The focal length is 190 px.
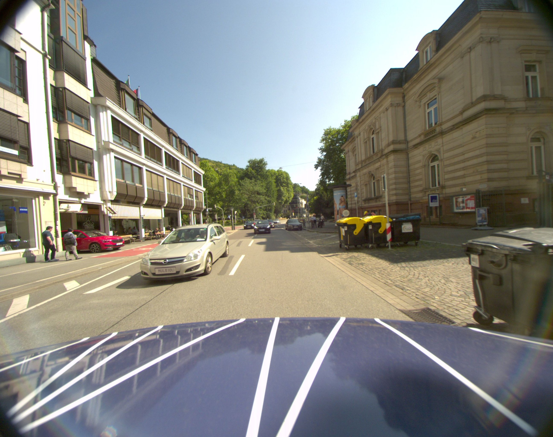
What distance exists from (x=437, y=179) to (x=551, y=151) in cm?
526

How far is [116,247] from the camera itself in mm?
13070

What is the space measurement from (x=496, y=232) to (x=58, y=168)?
82.7 feet

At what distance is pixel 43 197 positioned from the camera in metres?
10.5

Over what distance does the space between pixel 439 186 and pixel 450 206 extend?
7.01 feet

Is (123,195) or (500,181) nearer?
(500,181)

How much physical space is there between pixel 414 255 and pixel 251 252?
23.1 feet

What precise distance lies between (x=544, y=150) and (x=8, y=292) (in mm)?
25355

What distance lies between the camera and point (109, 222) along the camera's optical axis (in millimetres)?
15291

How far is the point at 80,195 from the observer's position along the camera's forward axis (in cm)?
1295

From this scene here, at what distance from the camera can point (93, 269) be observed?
822 centimetres

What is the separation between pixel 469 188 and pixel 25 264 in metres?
24.8

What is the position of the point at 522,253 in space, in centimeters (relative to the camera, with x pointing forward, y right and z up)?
(228, 287, -39)

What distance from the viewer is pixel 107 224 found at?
15158mm

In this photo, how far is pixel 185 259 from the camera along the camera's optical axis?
5.02 meters

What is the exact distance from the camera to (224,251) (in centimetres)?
784

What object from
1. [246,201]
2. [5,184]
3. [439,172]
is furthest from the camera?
[246,201]

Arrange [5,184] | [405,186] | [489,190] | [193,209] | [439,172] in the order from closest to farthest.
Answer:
1. [5,184]
2. [489,190]
3. [439,172]
4. [405,186]
5. [193,209]

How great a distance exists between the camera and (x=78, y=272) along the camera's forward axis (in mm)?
7772

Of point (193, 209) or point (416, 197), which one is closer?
point (416, 197)

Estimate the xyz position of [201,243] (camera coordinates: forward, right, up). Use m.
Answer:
(6.33, -2.47, -0.75)

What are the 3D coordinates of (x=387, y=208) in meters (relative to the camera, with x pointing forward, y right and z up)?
(18.35, 10.39, 1.16)

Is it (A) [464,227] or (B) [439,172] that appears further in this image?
(B) [439,172]
